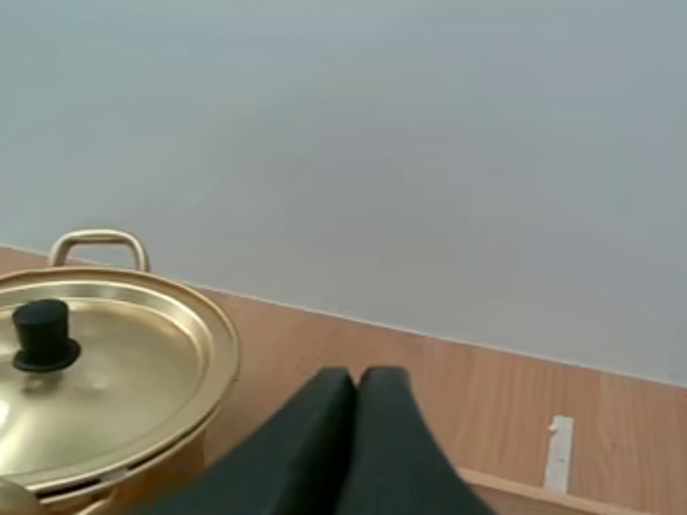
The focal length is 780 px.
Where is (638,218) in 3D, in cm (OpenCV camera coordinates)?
(17.8, -2.3, 45.0)

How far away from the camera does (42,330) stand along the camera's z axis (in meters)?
0.353

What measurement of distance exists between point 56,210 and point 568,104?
0.378m

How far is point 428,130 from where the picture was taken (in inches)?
18.55

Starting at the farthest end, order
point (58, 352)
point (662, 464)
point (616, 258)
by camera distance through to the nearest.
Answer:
point (616, 258), point (662, 464), point (58, 352)

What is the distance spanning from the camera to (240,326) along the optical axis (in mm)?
538

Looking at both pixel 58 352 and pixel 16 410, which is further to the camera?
pixel 58 352

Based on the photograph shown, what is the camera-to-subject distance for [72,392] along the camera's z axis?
13.73 inches

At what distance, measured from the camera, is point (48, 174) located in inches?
22.98

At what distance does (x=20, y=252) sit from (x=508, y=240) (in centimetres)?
37.1

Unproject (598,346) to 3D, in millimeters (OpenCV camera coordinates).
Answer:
(166, 58, 495)

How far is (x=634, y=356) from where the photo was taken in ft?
1.605

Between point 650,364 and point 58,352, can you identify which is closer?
point 58,352

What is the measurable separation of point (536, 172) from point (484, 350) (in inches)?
5.15

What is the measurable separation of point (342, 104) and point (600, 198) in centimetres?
16.9

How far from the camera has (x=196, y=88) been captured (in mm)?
513

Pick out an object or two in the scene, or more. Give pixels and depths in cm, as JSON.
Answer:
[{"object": "pot", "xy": [26, 394], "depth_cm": 34.6}]

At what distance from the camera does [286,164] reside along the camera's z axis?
0.515 m
